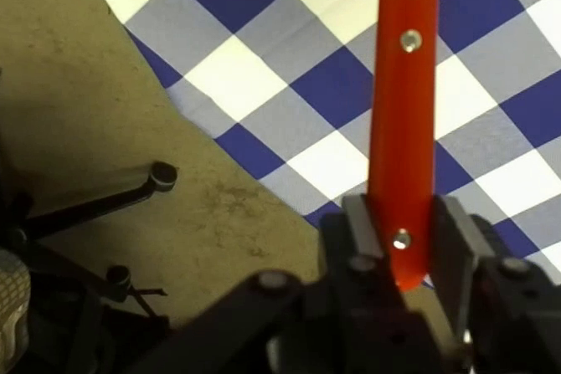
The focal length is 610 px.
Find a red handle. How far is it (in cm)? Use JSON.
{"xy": [403, 115], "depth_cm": 16.1}
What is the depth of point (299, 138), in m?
0.385
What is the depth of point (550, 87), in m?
0.345
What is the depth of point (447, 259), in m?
0.147
